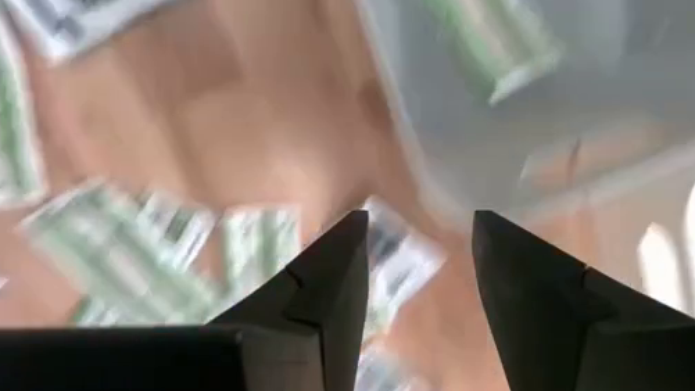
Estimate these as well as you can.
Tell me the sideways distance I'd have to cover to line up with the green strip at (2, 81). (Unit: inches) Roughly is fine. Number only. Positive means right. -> -6
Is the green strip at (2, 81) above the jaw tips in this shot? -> yes
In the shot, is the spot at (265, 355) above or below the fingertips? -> below
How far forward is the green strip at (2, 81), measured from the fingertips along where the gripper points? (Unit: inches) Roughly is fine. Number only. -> 3
